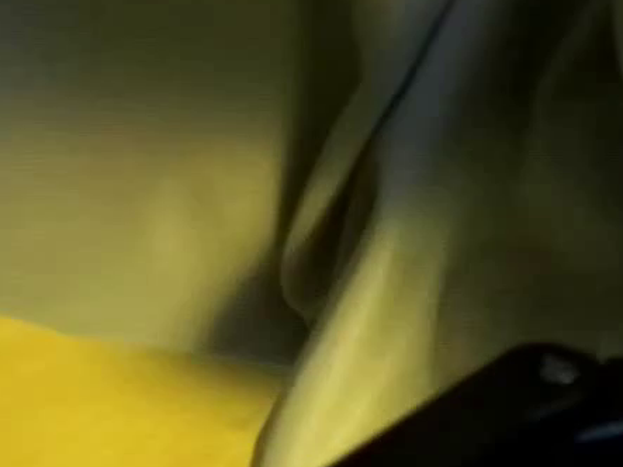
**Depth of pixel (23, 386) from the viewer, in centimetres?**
27.3

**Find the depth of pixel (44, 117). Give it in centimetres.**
22.4

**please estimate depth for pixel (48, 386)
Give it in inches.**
10.8

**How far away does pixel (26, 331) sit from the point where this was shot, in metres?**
0.265

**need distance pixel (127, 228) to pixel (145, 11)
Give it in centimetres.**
5.2

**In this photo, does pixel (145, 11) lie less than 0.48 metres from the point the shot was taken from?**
Yes.

